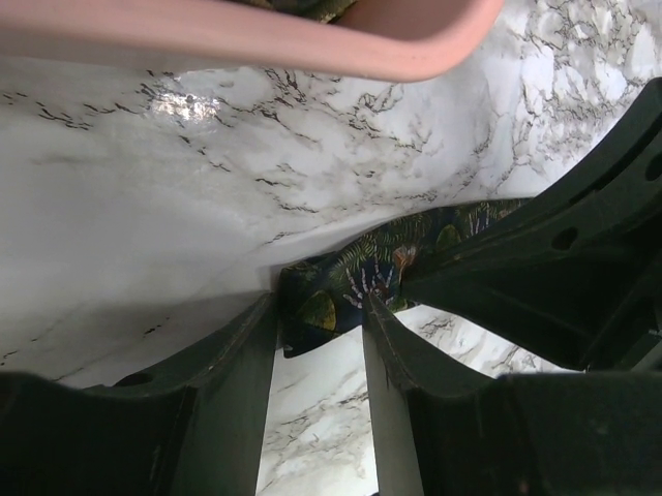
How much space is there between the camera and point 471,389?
0.222ft

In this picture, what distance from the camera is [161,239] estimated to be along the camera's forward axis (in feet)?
0.403

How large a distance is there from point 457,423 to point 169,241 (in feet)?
0.344

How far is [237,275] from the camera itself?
142 mm

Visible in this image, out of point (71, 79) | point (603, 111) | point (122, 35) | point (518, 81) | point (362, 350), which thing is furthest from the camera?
point (603, 111)

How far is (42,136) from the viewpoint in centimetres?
9.9

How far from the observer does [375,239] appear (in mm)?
175

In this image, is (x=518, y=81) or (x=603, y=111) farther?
(x=603, y=111)

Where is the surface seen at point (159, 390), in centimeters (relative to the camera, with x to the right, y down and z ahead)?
(-2.9, 2.3, 6.6)

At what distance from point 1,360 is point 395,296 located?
0.141 metres

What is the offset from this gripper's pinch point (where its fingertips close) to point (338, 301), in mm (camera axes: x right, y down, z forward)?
(8, 0, 11)

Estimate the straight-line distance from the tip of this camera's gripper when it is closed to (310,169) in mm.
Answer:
50

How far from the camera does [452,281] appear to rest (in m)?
0.173

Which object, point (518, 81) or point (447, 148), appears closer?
point (447, 148)

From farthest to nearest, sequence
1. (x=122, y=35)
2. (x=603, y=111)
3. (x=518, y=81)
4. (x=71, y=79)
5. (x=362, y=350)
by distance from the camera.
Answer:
(x=603, y=111), (x=518, y=81), (x=362, y=350), (x=71, y=79), (x=122, y=35)

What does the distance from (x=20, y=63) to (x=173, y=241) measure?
56mm

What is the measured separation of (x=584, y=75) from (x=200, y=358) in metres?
0.324

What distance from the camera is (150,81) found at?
0.111 meters

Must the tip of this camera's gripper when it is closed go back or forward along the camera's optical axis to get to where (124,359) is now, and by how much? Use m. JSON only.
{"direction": "back", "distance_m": 0.026}

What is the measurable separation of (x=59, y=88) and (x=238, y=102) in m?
0.048

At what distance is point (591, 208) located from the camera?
0.415 feet

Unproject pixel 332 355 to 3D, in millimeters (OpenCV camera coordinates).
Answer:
(-1, 46, 182)

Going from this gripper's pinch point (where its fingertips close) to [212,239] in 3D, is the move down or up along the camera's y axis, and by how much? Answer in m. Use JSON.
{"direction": "up", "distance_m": 0.023}

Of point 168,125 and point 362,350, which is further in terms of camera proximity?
point 362,350

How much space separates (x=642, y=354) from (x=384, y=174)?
0.373 feet

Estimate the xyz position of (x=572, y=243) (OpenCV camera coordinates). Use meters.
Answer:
(0.077, -0.003, 0.130)

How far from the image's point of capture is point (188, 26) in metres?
0.036
